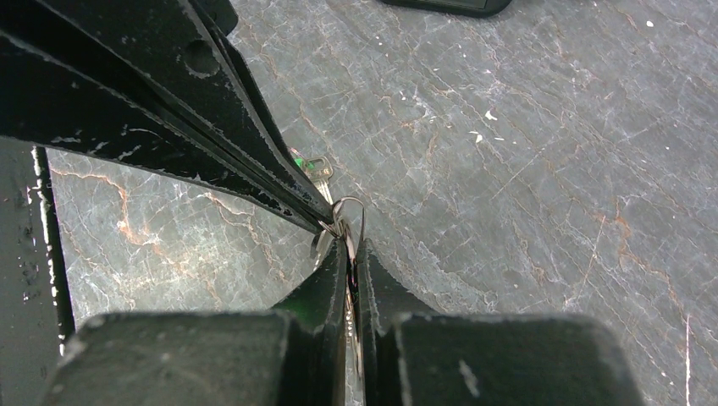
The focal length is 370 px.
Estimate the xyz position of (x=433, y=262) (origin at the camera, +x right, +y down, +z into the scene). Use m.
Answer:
(0.057, 0.043, 0.272)

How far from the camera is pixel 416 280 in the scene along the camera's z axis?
26.7cm

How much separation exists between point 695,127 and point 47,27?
0.437m

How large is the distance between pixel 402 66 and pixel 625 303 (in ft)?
0.848

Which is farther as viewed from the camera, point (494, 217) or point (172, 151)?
point (494, 217)

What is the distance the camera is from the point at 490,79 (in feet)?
1.068

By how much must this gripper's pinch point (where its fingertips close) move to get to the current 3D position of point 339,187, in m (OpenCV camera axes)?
(-0.013, -0.030, 0.138)

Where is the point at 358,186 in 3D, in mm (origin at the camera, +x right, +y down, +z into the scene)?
(1, -14, 288)

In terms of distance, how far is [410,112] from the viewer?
1.021 feet

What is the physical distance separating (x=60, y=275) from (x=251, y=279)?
135 mm

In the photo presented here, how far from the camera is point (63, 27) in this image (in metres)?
0.069

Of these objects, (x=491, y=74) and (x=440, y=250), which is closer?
(x=440, y=250)

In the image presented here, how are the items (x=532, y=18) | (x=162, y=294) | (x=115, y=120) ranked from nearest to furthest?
(x=115, y=120)
(x=162, y=294)
(x=532, y=18)

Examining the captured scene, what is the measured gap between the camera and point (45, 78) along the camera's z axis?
0.068 metres

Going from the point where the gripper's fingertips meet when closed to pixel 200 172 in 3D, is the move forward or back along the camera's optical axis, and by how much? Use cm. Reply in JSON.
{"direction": "back", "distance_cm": 4.6}

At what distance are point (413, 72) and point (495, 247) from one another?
167 mm

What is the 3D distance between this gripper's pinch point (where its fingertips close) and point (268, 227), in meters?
0.141

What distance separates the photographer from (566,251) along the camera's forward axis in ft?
0.916

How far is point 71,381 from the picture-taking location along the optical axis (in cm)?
3.1

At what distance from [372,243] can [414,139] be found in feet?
0.312

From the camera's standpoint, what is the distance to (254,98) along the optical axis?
0.143m

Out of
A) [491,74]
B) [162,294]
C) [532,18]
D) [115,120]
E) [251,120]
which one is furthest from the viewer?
[532,18]

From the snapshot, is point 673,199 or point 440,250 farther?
point 673,199

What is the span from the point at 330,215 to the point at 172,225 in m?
0.181

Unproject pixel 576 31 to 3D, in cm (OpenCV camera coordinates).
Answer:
(21.0, -16.5, 34.7)

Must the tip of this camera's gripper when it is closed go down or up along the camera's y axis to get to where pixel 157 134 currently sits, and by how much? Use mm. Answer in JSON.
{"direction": "up", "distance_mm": 34}

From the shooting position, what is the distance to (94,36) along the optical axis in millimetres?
69
